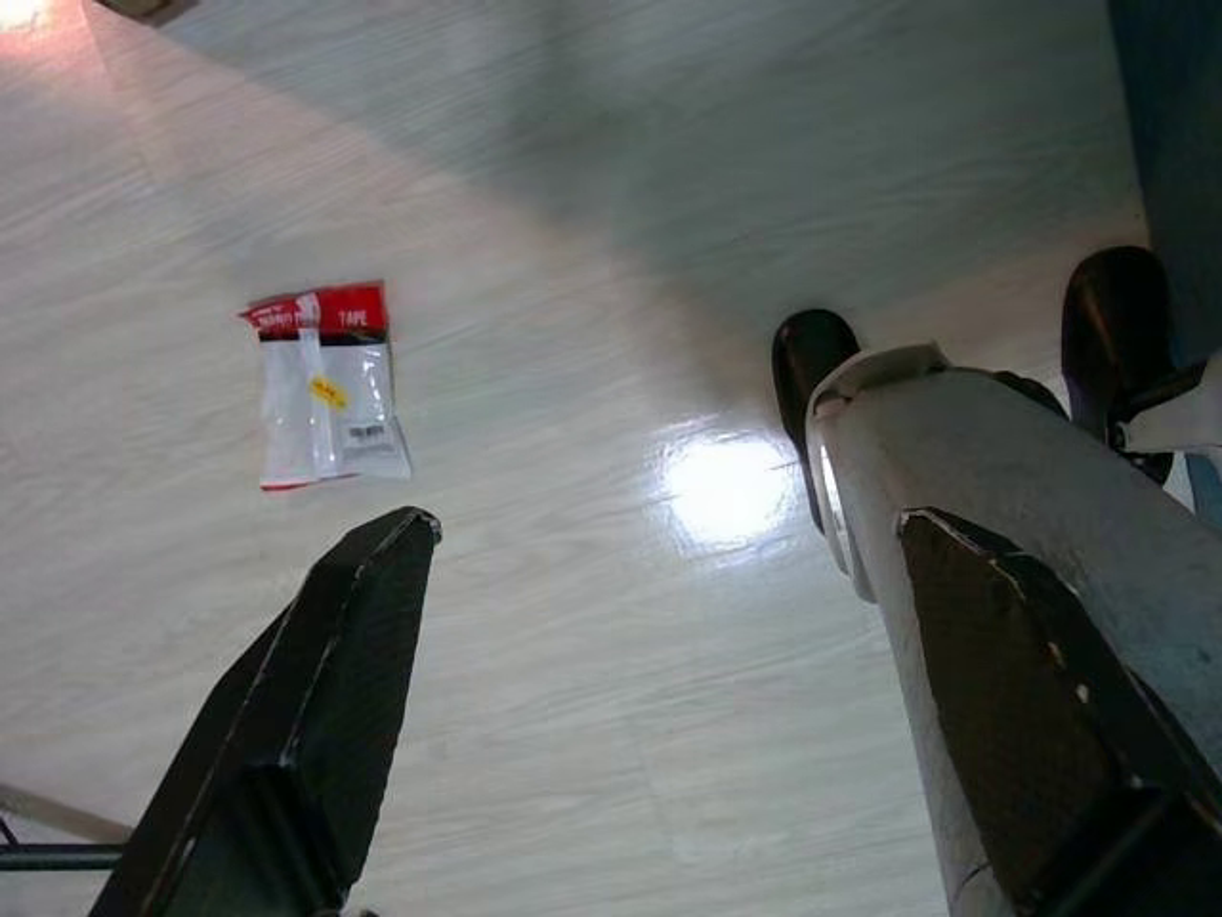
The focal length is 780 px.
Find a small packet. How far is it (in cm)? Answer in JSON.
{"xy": [325, 339], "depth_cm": 63.1}
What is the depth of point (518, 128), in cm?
58.2
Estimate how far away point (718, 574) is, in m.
0.67
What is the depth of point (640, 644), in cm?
68.7
